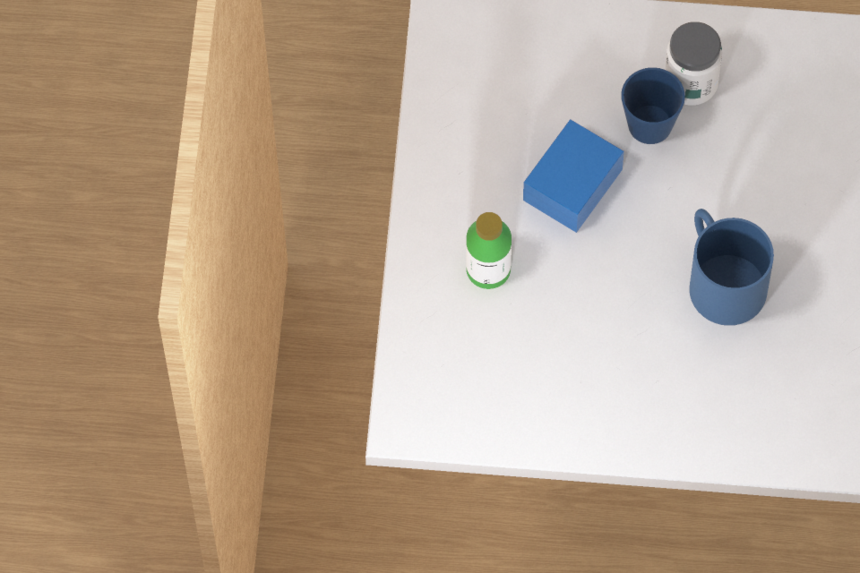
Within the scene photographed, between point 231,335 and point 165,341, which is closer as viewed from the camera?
point 165,341

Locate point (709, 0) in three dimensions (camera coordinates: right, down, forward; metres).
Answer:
(0.410, -0.420, 5.637)

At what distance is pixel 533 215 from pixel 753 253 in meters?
0.265

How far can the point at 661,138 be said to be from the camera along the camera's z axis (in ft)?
14.881

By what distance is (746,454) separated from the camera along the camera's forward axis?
439.0 cm

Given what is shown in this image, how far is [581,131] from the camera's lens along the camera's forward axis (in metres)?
4.499

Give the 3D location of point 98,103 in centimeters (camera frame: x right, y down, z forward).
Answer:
(-48.1, -26.6, 557.7)

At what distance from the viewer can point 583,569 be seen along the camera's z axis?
5282 mm

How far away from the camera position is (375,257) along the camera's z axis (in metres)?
5.474

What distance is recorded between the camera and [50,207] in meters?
5.510

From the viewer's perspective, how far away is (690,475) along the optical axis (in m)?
4.380

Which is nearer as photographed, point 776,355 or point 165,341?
point 165,341

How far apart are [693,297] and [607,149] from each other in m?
0.203

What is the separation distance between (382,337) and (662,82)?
0.450m

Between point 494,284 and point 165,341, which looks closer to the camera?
point 165,341

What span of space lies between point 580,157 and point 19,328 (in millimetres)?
1231

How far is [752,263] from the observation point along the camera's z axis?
14.704ft
